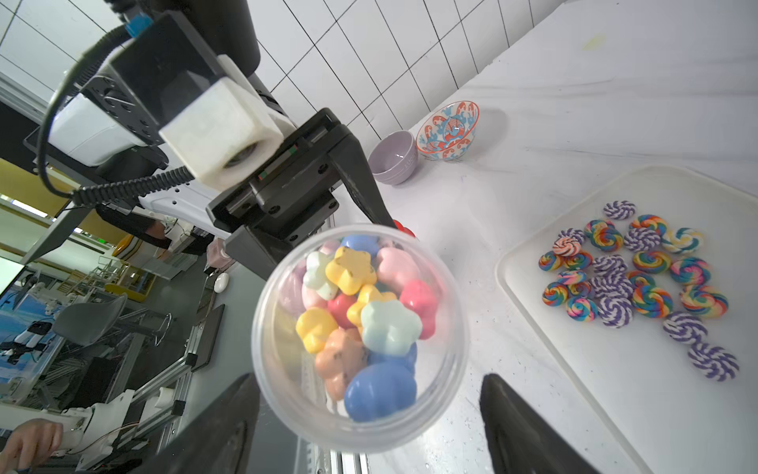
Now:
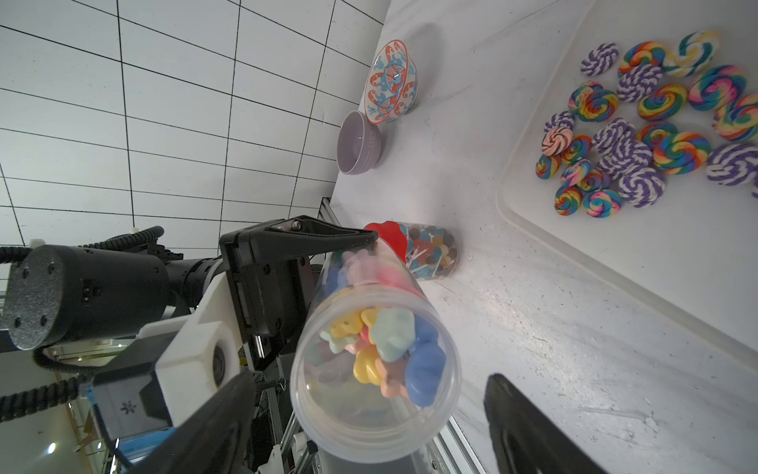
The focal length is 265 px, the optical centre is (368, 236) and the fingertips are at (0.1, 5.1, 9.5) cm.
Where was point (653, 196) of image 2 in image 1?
[621, 322]
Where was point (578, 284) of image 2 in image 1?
[534, 363]
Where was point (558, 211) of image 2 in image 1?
[543, 299]
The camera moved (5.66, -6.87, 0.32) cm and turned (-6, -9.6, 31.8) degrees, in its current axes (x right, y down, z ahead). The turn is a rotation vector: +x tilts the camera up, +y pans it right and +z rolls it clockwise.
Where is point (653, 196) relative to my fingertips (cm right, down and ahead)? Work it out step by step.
Same point in image 1: (621, 322)
Lens distortion: small, but non-square pixels can throw off triangulation
Estimated depth ~ 20.6 cm
Right of the camera = (x - centre x) * depth / focal length = (653 - 368) * 20.6 / 265 = 22.2 cm
Down from the camera = (y - centre y) * depth / focal length = (196 - 236) * 20.6 / 265 = -3.1 cm
From the fingertips = (right, down, depth) - fingertips = (22.2, -3.1, 20.6) - (0.1, 5.1, 9.5) = (22.1, -8.2, 11.1) cm
Is that point where the fingertips would close? no
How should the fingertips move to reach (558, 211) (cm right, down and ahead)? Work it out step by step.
Same point in image 1: (543, 299)
Lens distortion: small, but non-square pixels can throw off triangulation
Estimated depth ~ 26.3 cm
Right of the camera = (x - centre x) * depth / focal length = (558 - 368) * 26.3 / 265 = 18.9 cm
Down from the camera = (y - centre y) * depth / focal length = (211 - 236) * 26.3 / 265 = -2.5 cm
From the fingertips = (right, down, depth) - fingertips = (18.9, -2.5, 26.3) - (0.1, 5.1, 9.5) = (18.8, -7.6, 16.8) cm
Is that point where the fingertips would close? no
